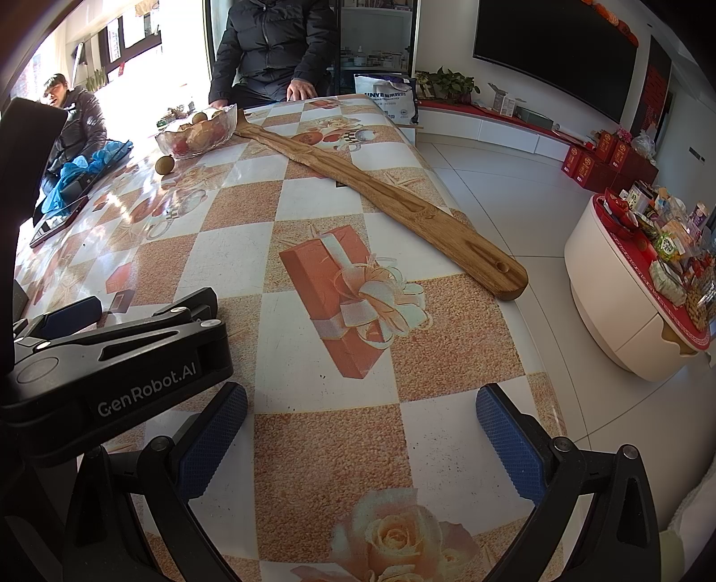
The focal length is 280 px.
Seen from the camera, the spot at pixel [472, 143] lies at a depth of 161.8 cm.
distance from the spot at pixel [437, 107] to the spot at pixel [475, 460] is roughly 193.8 cm
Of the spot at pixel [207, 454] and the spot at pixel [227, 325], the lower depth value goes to the spot at pixel [207, 454].
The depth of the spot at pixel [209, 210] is 19.6 cm.
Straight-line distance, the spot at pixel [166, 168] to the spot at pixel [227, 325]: 27.3 cm.
